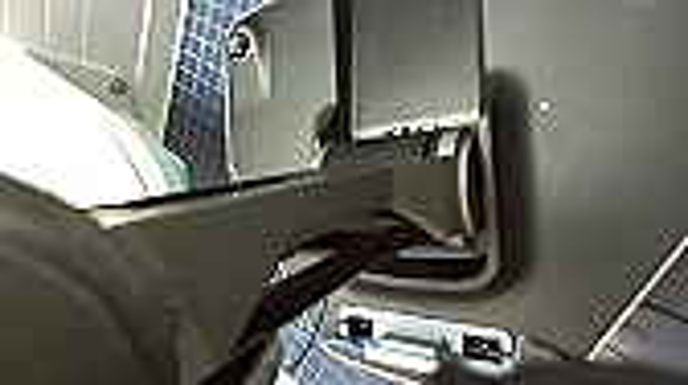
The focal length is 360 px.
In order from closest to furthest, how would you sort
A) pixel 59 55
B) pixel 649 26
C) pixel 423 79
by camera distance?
pixel 649 26, pixel 423 79, pixel 59 55

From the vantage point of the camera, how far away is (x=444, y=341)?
1.453 ft

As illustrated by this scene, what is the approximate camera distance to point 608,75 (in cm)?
34.3

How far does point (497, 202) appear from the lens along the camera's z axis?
40.5cm

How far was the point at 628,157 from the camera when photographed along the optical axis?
1.119 ft

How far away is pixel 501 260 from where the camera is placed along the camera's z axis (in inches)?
16.19

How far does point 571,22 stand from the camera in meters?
0.355

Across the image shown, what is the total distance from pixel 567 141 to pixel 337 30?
326mm

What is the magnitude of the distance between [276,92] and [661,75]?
0.464 m

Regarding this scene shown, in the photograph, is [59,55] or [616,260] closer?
[616,260]

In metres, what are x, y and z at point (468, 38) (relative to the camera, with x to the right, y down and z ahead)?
(0.165, -0.193, 0.437)

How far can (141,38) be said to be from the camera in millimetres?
1018

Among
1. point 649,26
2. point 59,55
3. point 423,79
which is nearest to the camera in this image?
point 649,26

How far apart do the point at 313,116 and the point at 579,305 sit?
40.2cm

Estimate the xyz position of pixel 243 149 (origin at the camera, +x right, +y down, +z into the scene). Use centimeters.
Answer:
(-15.6, -8.0, 61.7)

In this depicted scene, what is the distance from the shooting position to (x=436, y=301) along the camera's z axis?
460 mm

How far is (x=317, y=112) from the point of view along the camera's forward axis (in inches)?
20.67

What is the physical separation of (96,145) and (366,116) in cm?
47.3

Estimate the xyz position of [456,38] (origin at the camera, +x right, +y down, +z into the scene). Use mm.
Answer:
(153, -197, 447)

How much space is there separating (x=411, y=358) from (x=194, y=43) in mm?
1044

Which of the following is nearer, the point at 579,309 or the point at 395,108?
the point at 579,309

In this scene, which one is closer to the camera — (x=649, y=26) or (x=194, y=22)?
(x=649, y=26)

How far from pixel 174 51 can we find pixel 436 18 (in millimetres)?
936
